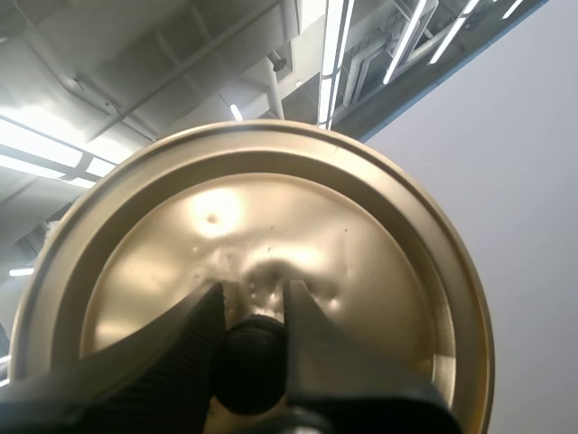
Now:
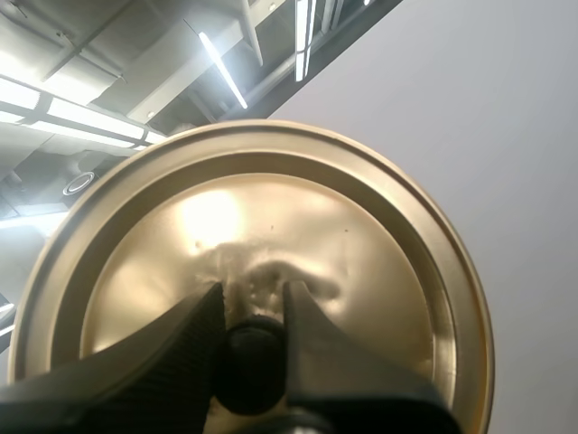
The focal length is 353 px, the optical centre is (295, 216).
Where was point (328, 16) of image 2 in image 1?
[349, 92]
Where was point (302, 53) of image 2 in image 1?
[323, 124]
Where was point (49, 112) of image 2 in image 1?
[87, 170]
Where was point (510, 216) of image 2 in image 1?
[531, 300]
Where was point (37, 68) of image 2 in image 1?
[84, 131]
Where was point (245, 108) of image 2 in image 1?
hidden
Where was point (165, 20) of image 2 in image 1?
[201, 93]
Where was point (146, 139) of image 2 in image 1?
hidden
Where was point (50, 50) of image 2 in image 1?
[97, 116]
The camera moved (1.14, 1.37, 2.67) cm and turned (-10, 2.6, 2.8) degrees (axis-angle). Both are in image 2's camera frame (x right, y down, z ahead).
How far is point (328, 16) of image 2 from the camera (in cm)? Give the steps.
Same point in image 1: (349, 92)
Lens distortion: small
Corrected for the turn = (349, 92) rotated by (10, -2.6, -2.8) degrees = (328, 16)
Disparity in x = 328 - 328 = 0 px, too small to triangulate
Depth by eye ~ 436.7 cm
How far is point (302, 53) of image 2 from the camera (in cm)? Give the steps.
Same point in image 1: (323, 124)
Lens distortion: small
Corrected for the turn = (323, 124) rotated by (10, -2.6, -2.8) degrees = (302, 54)
Disparity in y = 54 - 53 = 1 px, too small to triangulate
Depth by eye ~ 381.5 cm
